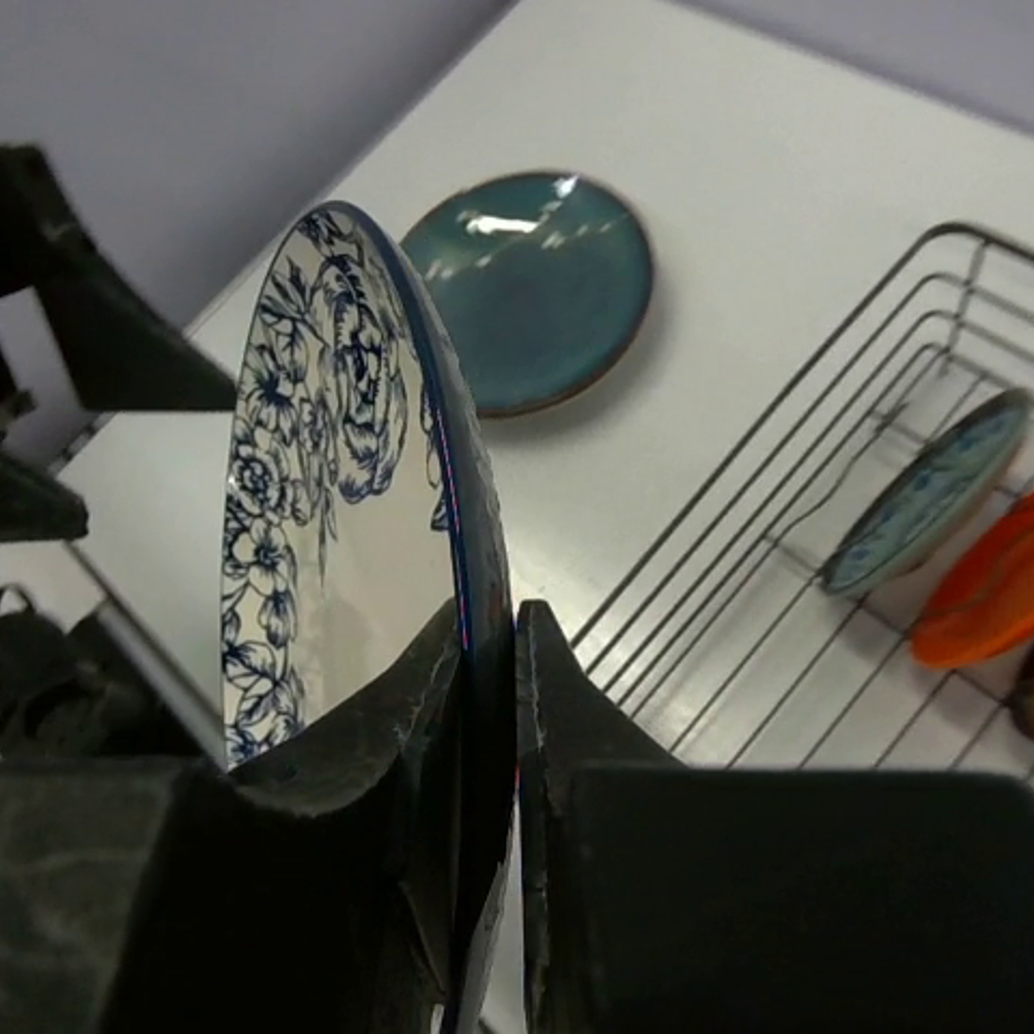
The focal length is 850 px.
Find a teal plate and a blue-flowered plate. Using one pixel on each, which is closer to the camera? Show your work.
Teal plate: pixel (533, 259), depth ≈ 65.1 cm
Blue-flowered plate: pixel (957, 468), depth ≈ 44.1 cm
Compare the depths: 44.1 < 65.1
Answer: blue-flowered plate
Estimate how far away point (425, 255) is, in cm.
66.3
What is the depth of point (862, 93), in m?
0.662
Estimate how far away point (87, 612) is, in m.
0.656
